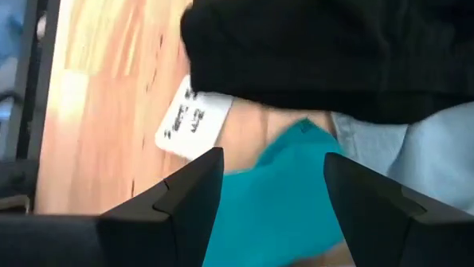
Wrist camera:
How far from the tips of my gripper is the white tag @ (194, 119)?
about 7.3 cm

